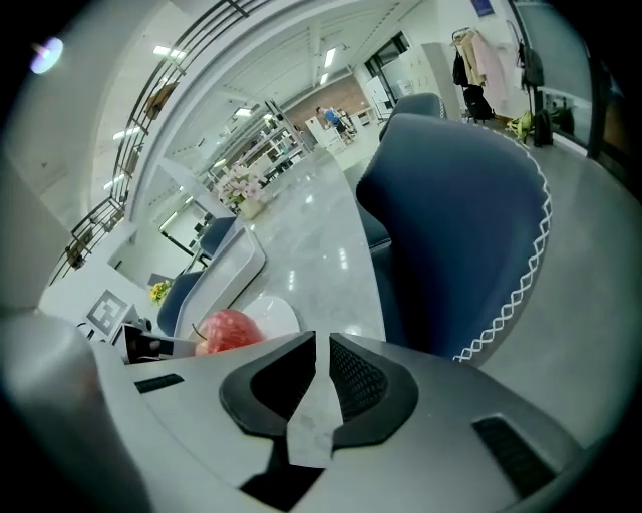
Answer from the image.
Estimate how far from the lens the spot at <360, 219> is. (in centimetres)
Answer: 20.7 centimetres
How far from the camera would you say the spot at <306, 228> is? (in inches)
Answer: 10.7 inches
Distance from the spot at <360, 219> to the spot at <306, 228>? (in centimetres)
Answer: 10.6 centimetres
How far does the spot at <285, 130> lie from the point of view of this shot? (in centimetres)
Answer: 197.6 centimetres
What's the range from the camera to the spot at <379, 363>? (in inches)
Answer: 2.4 inches
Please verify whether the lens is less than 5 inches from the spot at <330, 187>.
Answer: no
